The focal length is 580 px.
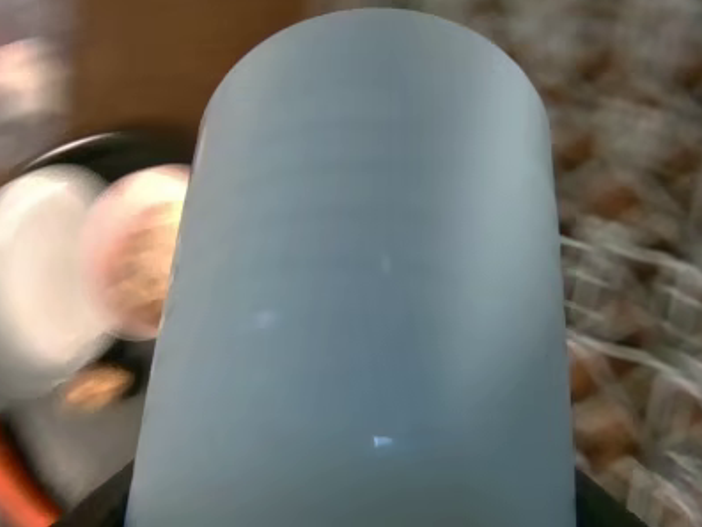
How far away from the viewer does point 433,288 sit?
0.236ft

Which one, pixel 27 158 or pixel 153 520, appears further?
pixel 27 158

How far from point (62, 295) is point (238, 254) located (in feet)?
1.57

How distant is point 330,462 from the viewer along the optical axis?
0.205 feet

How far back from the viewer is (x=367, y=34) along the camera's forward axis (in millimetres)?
87

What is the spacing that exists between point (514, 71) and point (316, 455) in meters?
0.07

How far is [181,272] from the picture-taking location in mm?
87

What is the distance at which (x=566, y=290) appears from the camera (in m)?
0.34

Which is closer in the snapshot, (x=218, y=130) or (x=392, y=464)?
(x=392, y=464)

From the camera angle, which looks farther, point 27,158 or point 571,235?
point 27,158

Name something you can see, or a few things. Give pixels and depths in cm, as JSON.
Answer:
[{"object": "light-blue cup", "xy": [350, 297], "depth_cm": 7.0}]

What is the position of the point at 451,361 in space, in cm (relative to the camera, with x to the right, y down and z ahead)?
(1.2, 1.2, 6.9)

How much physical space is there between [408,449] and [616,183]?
12.33 inches

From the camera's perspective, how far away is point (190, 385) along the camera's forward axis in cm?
7.4

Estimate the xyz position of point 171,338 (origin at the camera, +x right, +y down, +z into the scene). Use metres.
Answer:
(-0.026, 0.011, 0.082)

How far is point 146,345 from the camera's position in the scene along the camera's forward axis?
45.8 cm

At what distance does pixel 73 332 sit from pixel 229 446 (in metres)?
0.48

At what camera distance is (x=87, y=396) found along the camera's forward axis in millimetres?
447
